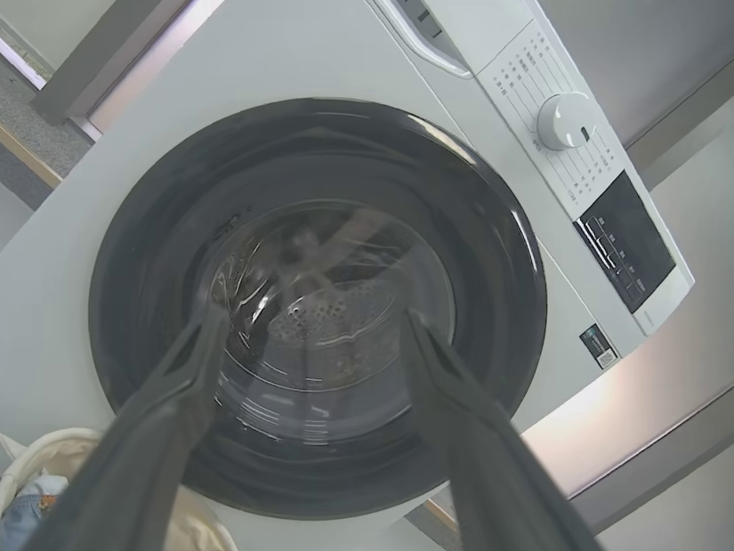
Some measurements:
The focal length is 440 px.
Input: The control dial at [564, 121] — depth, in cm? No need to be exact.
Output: 45 cm.
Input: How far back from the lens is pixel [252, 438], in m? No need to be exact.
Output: 0.51 m.
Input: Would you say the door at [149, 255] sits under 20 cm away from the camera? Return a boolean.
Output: False
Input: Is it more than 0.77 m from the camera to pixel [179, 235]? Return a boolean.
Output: False
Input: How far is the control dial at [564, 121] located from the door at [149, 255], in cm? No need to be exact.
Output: 43 cm.
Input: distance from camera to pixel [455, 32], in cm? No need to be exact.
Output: 41 cm.
